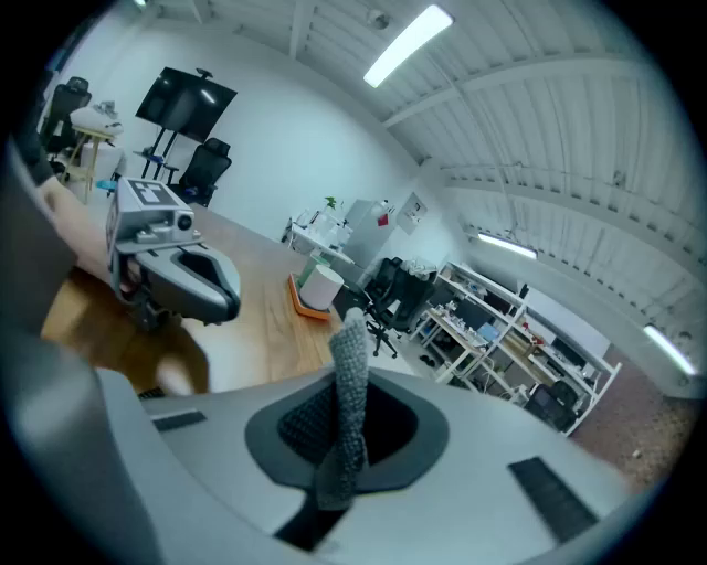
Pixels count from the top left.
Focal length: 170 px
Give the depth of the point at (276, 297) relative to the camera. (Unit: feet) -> About 1.3 feet.
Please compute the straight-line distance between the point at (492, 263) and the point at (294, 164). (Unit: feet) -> About 14.0 feet.
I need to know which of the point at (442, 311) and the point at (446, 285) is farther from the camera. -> The point at (446, 285).
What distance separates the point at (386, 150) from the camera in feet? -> About 7.1 feet.
